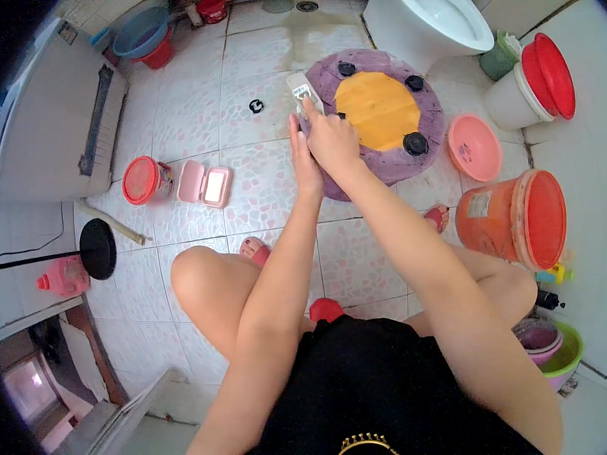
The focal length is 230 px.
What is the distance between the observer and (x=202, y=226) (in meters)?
0.73

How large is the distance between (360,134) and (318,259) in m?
0.44

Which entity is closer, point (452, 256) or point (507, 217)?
point (452, 256)

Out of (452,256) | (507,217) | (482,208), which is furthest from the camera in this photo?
(482,208)

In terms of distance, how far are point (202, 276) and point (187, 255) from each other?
38 mm

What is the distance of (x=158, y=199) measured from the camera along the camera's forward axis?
0.70 metres

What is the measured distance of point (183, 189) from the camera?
0.71 metres

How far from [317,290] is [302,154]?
0.50 metres

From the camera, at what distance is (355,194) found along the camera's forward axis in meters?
0.32

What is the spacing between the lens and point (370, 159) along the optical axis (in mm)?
410

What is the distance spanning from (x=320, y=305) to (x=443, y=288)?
0.52m

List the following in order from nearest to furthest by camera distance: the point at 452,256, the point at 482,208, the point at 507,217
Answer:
the point at 452,256 → the point at 507,217 → the point at 482,208

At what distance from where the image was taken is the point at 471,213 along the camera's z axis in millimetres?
644

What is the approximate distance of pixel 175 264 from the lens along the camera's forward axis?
0.30 metres

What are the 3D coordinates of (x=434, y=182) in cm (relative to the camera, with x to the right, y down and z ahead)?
(47.2, -16.8, 74.6)

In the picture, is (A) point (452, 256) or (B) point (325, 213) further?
(B) point (325, 213)

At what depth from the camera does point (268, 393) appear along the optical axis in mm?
210

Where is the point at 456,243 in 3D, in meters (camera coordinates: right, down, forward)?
(0.580, 0.060, 0.752)

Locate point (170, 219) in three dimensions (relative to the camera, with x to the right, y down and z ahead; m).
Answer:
(-0.467, -0.030, 0.720)

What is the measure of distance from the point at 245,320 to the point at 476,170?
3.092 ft

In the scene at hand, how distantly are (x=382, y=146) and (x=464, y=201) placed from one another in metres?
0.55

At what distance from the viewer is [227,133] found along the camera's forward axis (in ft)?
2.40
